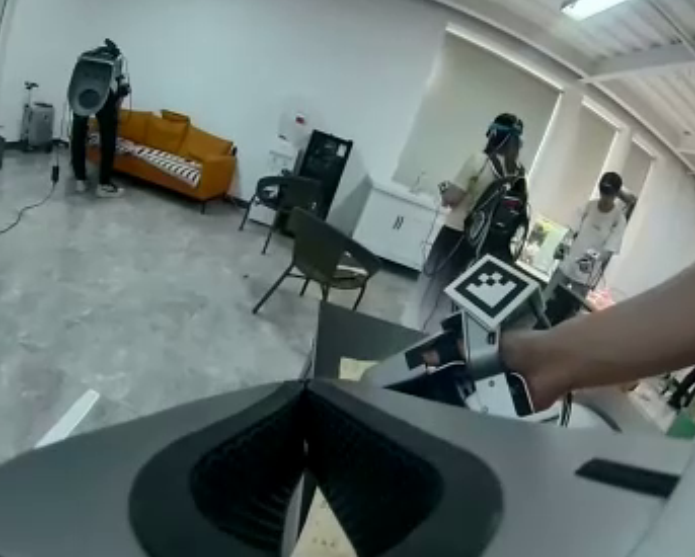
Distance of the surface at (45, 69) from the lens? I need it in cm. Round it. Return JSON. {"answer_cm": 179}
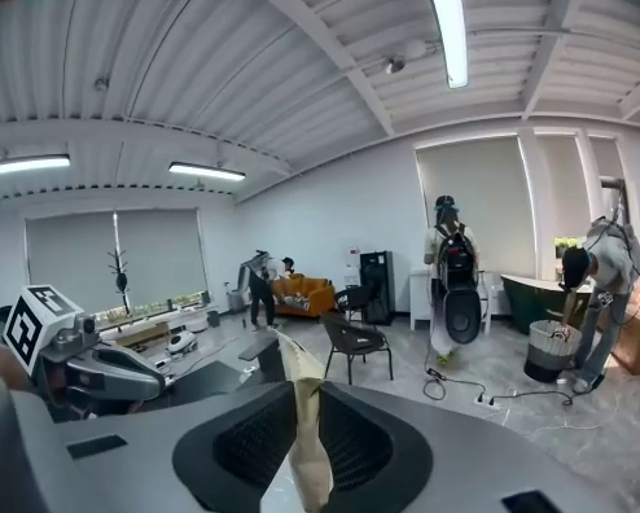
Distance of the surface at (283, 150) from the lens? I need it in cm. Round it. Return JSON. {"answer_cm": 305}
